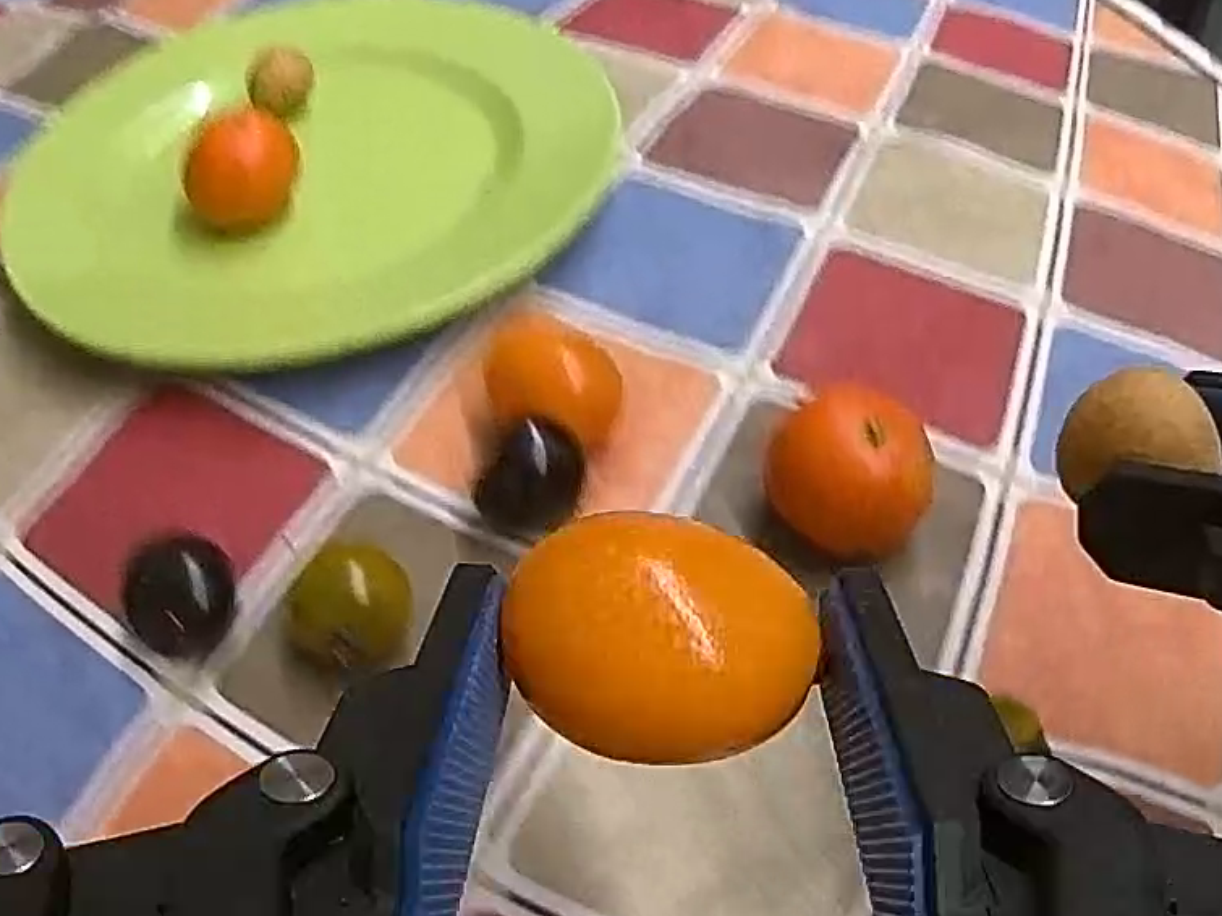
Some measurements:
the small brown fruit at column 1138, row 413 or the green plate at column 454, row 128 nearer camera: The small brown fruit
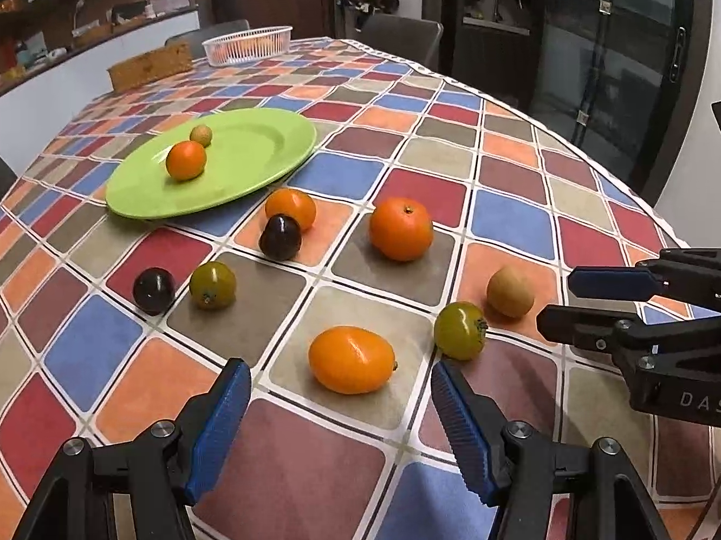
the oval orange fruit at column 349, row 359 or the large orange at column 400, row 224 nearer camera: The oval orange fruit
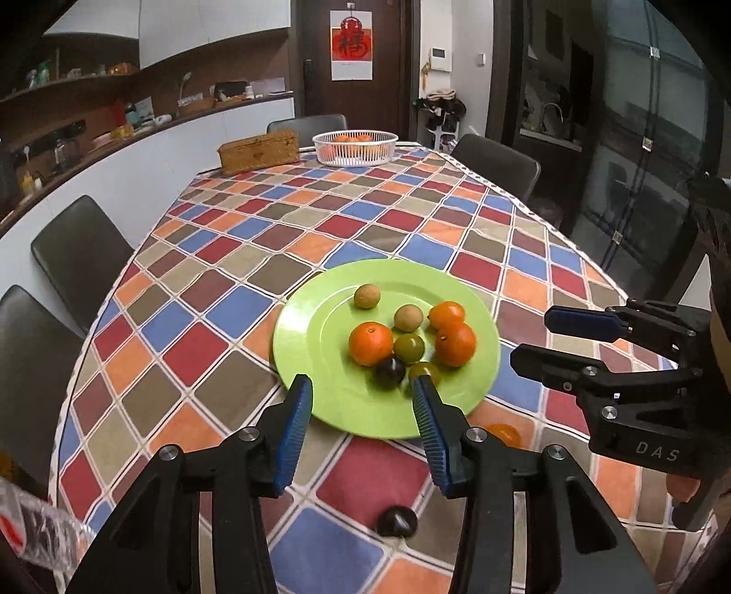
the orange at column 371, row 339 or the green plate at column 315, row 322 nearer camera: The orange
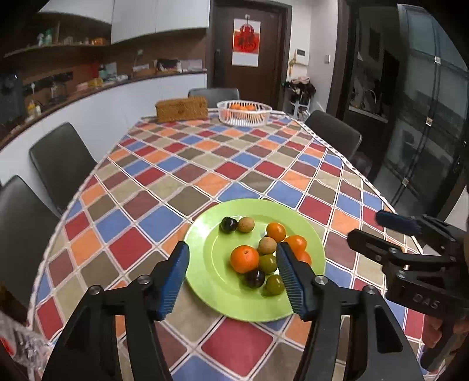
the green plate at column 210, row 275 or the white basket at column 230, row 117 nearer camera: The green plate
